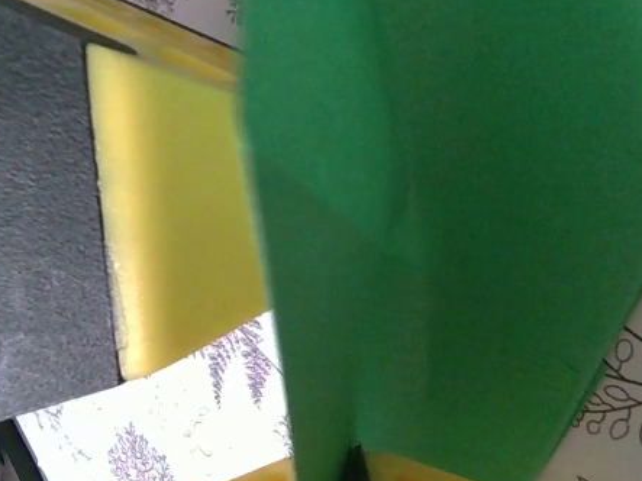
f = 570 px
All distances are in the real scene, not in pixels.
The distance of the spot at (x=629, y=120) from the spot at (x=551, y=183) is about 1.2 cm.
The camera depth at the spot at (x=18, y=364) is 6.3 cm.
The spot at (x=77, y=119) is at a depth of 5.5 cm.
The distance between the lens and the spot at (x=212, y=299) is 6.4 cm.
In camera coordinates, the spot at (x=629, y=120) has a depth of 6.9 cm.
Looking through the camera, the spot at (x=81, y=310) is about 6.1 cm away.
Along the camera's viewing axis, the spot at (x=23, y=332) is 6.2 cm out.
